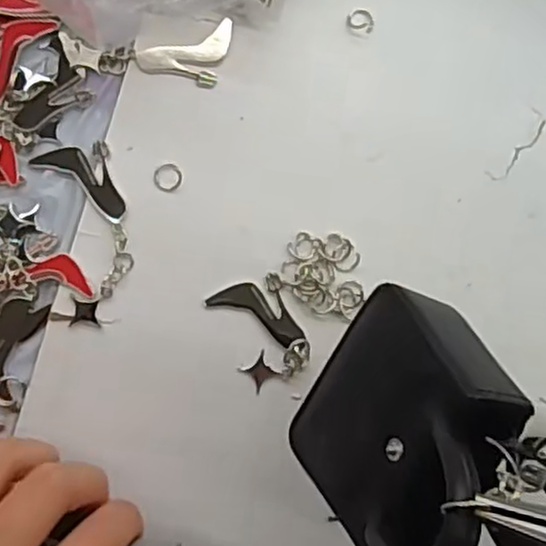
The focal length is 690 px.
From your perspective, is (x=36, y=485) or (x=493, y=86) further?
(x=493, y=86)

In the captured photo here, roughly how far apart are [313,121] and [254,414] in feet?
0.446

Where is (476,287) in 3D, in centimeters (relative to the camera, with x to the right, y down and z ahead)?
(9.4, 0.6, 31.9)

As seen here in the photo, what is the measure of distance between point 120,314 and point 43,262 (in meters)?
0.040

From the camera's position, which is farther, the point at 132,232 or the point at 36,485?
the point at 132,232

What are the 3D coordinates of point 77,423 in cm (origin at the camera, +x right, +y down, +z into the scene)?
(-8.3, 6.3, 30.0)

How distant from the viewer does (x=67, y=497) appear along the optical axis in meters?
0.247

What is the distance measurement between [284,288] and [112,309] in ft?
0.248

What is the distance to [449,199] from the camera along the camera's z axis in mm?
321

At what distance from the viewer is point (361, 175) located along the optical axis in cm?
32.0

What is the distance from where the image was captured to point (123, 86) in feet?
1.010

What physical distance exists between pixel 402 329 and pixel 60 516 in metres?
0.134

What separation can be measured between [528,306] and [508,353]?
2.4cm

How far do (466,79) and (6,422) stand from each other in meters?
0.258

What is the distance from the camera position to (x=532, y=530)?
178 millimetres

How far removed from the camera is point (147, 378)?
0.997ft

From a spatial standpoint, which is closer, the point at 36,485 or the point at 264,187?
the point at 36,485

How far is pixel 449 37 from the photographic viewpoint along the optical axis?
1.056 feet

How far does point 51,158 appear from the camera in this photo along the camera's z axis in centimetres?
30.4

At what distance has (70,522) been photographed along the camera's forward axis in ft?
0.830

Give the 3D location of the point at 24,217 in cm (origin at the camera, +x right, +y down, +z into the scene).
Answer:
(-10.8, -2.5, 30.0)
